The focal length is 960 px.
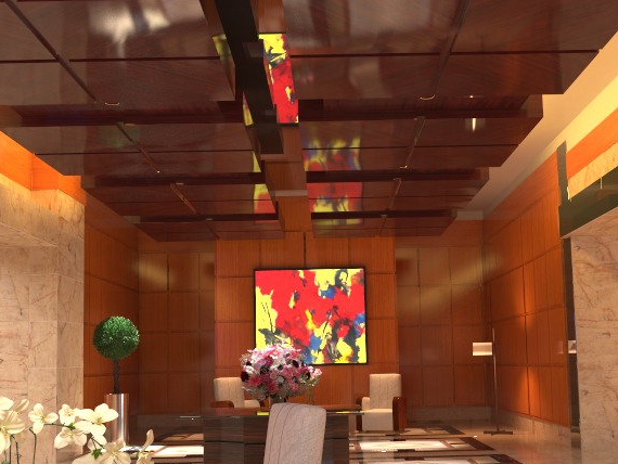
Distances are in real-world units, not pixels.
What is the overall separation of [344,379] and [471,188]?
607 cm

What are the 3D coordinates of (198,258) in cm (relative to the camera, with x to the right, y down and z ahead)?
(-221, 54, 1941)

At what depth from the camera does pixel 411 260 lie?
1929cm

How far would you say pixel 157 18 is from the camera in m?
5.94

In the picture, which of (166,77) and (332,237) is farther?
(332,237)

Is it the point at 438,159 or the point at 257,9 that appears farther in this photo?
the point at 438,159

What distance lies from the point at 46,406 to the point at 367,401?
5.84m

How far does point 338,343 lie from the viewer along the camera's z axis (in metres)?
16.9

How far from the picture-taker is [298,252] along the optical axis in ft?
56.3

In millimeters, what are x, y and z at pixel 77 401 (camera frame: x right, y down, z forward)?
(-3168, 2327, 13241)

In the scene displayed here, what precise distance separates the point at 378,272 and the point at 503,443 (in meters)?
4.74

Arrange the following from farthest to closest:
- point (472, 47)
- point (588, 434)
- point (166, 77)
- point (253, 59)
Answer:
1. point (588, 434)
2. point (253, 59)
3. point (166, 77)
4. point (472, 47)

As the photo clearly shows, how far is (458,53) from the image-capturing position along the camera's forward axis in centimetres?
670

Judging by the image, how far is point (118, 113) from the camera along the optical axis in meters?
8.47

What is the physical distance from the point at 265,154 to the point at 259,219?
1007 millimetres

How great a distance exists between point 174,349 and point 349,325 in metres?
4.13

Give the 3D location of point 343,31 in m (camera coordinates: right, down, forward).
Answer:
(0.22, -1.29, 6.21)

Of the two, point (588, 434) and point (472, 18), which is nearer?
point (472, 18)

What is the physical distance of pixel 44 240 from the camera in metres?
11.9

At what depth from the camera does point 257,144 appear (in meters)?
10.2

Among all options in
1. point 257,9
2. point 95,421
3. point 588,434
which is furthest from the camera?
point 588,434

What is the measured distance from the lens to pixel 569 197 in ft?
40.7

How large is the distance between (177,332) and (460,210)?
6189 mm
